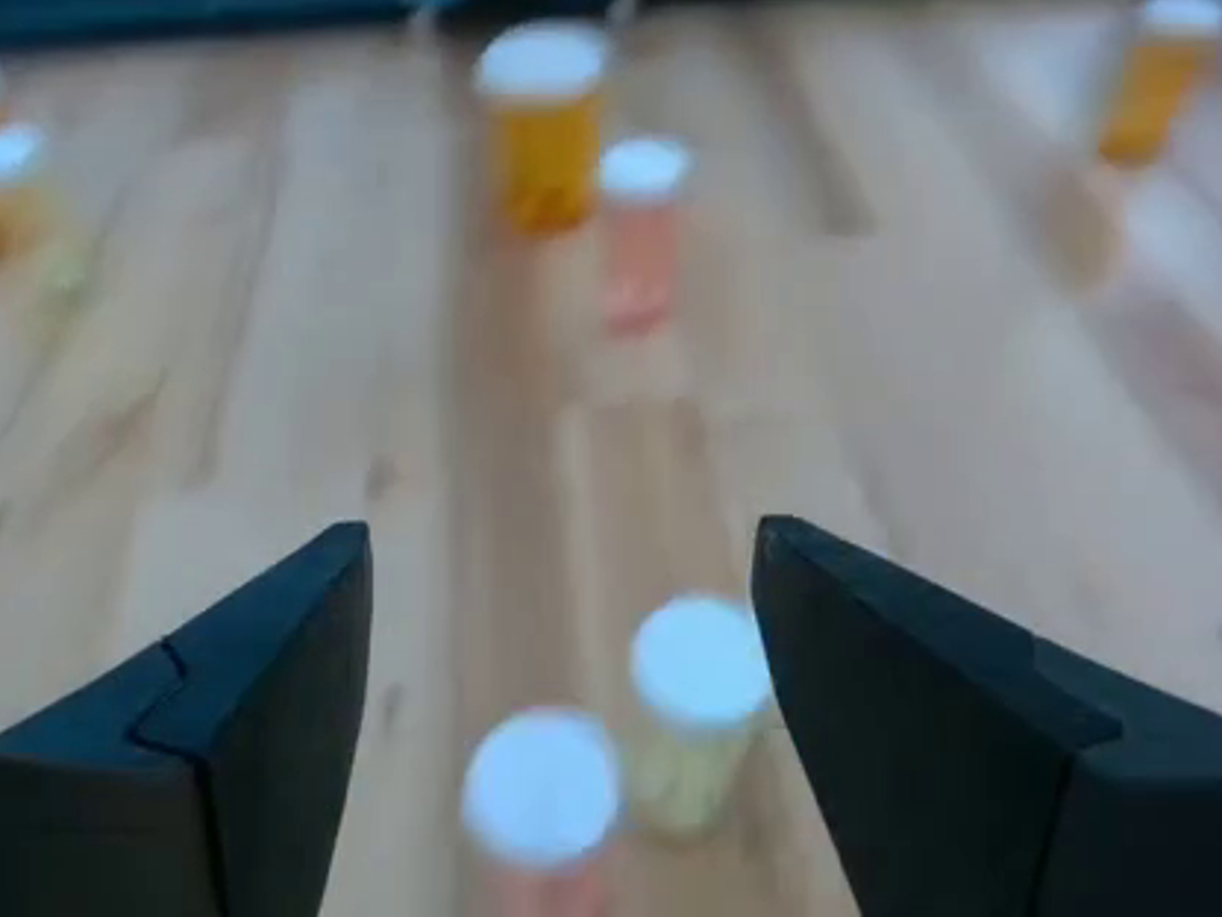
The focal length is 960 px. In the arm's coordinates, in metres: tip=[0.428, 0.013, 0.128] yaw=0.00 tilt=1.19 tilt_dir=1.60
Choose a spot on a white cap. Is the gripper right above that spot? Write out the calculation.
White cap: pixel (544, 765)
Spot straight below the gripper: (566, 840)
Error right in the picture ≈ -0.003 m
Error up in the picture ≈ 0.012 m
Picture right, in the arm's axes = (cos(yaw), sin(yaw)) = (cos(0.00), sin(0.00)) = (1.000, 0.000)
Picture up, in the arm's axes = (-sin(yaw), cos(yaw)) = (0.000, 1.000)
Move = error right · picture right + error up · picture up = -0.003 · (1.000, 0.000) + 0.012 · (0.000, 1.000) = (-0.003, 0.012) m
Target = tip + move = (0.428, 0.013) + (-0.003, 0.012) = (0.425, 0.025) m
Distance to move = √((-0.003)² + 0.012²) = 0.012 m
Lined up (within 0.02 m)? 0.012 < 0.02, so yes
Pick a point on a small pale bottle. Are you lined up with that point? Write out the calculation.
Small pale bottle: pixel (703, 680)
Spot straight below the gripper: (566, 840)
Error right in the picture ≈ 0.028 m
Error up in the picture ≈ 0.028 m
Picture right, in the arm's axes = (cos(yaw), sin(yaw)) = (cos(0.00), sin(0.00)) = (1.000, 0.000)
Picture up, in the arm's axes = (-sin(yaw), cos(yaw)) = (0.000, 1.000)
Move = error right · picture right + error up · picture up = 0.028 · (1.000, 0.000) + 0.028 · (0.000, 1.000) = (0.028, 0.028) m
Target = tip + move = (0.428, 0.013) + (0.028, 0.028) = (0.456, 0.041) m
Distance to move = √(0.028² + 0.028²) = 0.040 m
Lined up (within 0.02 m)? 0.040 ≥ 0.02, so no
